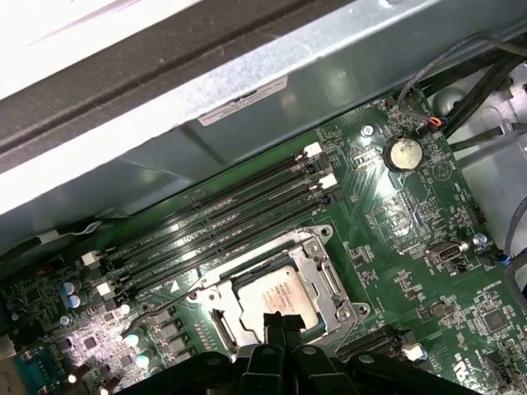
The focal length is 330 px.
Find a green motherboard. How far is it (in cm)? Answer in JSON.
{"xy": [350, 230], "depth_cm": 20.9}
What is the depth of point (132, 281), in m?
0.208
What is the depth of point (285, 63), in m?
0.060
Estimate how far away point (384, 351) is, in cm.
20.4
